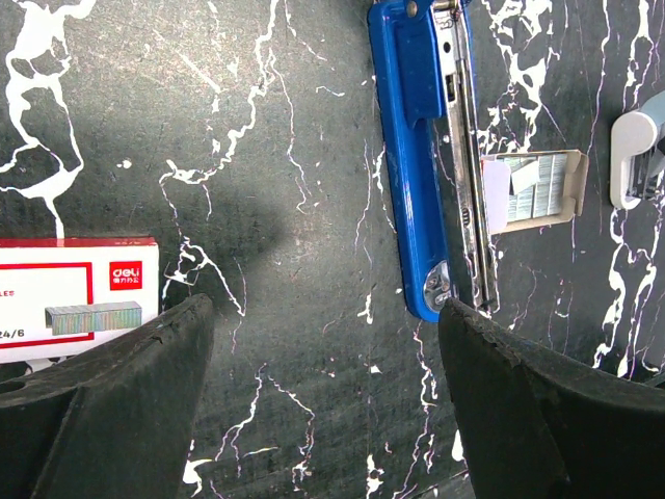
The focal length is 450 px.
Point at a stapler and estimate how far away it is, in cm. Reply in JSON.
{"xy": [421, 35], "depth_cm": 17.0}
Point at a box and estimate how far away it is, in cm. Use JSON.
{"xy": [10, 300], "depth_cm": 13.4}
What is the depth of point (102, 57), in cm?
14.3
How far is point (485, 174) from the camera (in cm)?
21.1
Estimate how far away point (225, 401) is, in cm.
19.5
